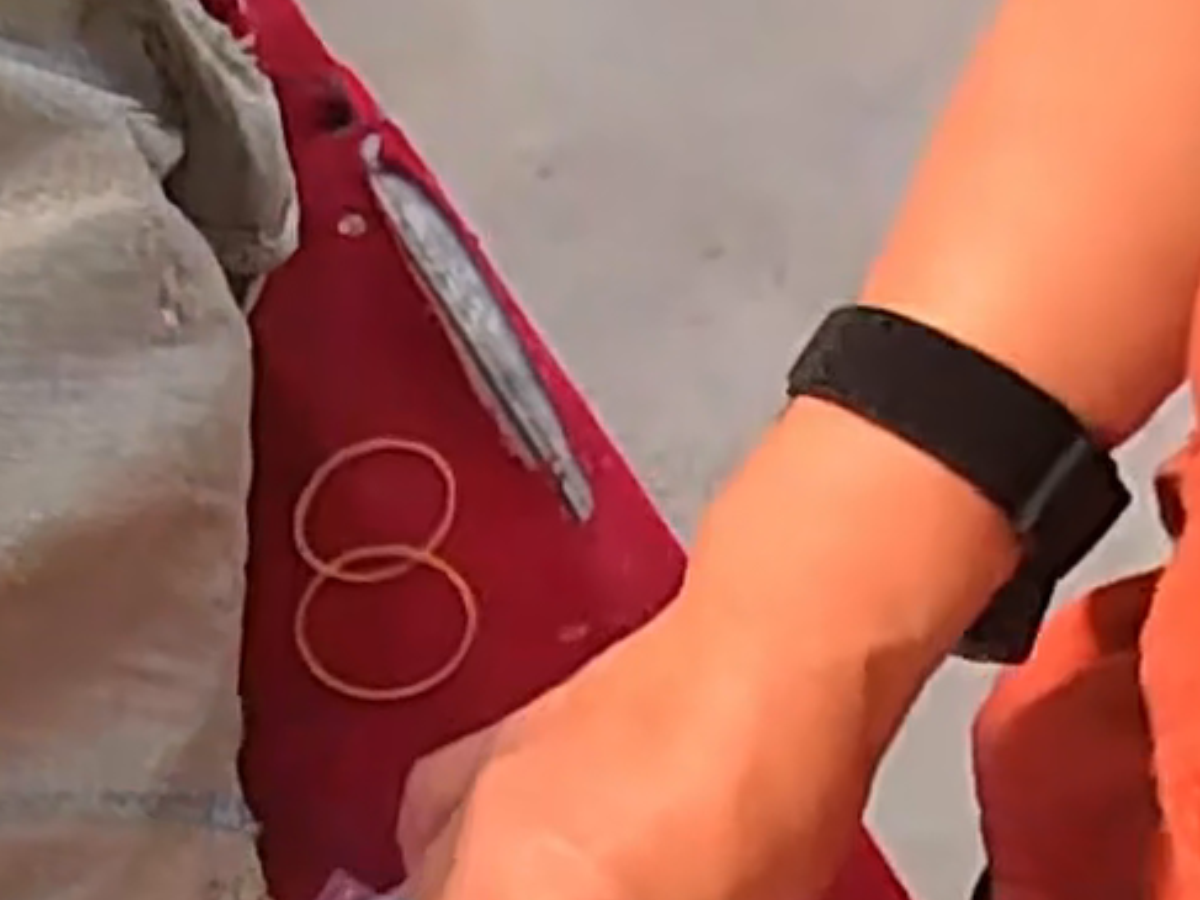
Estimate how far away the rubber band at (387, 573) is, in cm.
48.4
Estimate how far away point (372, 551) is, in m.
0.500
